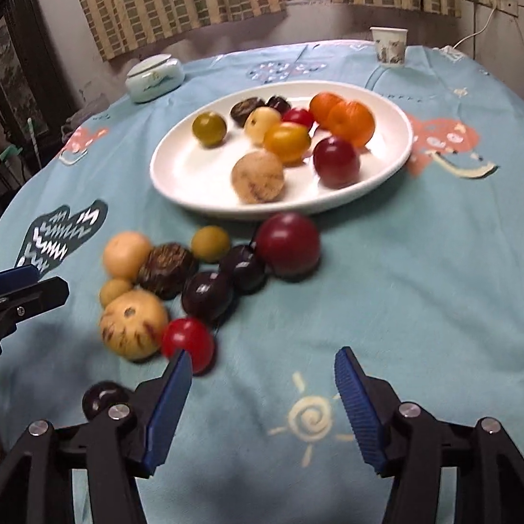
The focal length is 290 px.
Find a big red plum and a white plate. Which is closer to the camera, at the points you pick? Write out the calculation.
Big red plum: pixel (287, 244), depth ~ 16.8 cm
White plate: pixel (192, 177), depth ~ 27.3 cm
Depths: 16.8 < 27.3
Closer to the camera: big red plum
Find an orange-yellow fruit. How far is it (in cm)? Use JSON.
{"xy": [287, 141], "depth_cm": 22.8}
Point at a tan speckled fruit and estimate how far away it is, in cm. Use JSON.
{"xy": [257, 177], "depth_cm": 20.9}
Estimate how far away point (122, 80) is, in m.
1.131
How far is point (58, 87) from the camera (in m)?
1.072
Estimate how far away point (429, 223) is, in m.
0.192
